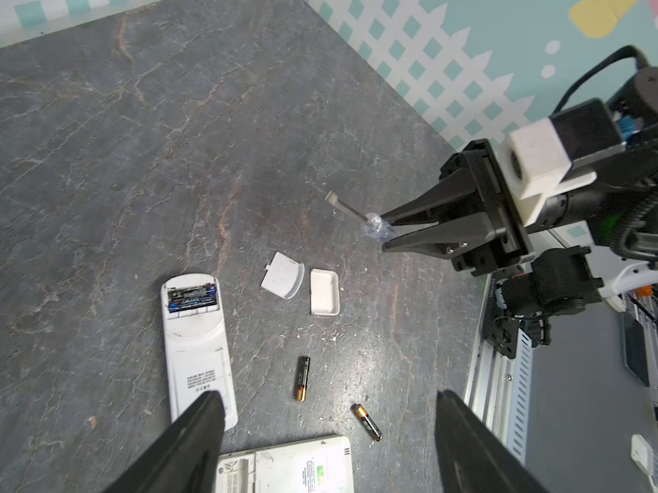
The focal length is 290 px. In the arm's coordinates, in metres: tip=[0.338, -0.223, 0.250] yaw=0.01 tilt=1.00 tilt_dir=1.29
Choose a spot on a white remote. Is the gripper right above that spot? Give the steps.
White remote: pixel (198, 362)
Where the gripper would land: (224, 407)
Gap right in the image ≈ -0.033 m
Gap up in the image ≈ 0.035 m
Image right, in the arm's axes = (cos(yaw), sin(yaw)) = (cos(0.01), sin(0.01)) = (1.000, 0.010)
Image up, in the arm's axes = (-sin(yaw), cos(yaw)) = (-0.010, 1.000)
Move = gap right × image right + gap up × image up = -0.033 × (1.000, 0.010) + 0.035 × (-0.010, 1.000) = (-0.033, 0.035) m
New position = tip + move = (0.338, -0.223) + (-0.033, 0.035) = (0.305, -0.188) m
Length of the move = √((-0.033)² + 0.035²) = 0.048 m
Lined up (within 0.02 m)? 0.048 ≥ 0.02, so no
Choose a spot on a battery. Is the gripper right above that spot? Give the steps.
Battery: pixel (303, 371)
Where the gripper would land: (224, 407)
Gap right in the image ≈ 0.079 m
Gap up in the image ≈ 0.033 m
Image right, in the arm's axes = (cos(yaw), sin(yaw)) = (cos(0.01), sin(0.01)) = (1.000, 0.010)
Image up, in the arm's axes = (-sin(yaw), cos(yaw)) = (-0.010, 1.000)
Move = gap right × image right + gap up × image up = 0.079 × (1.000, 0.010) + 0.033 × (-0.010, 1.000) = (0.079, 0.034) m
New position = tip + move = (0.338, -0.223) + (0.079, 0.034) = (0.417, -0.189) m
Length of the move = √(0.079² + 0.034²) = 0.086 m
Lined up (within 0.02 m)? 0.086 ≥ 0.02, so no
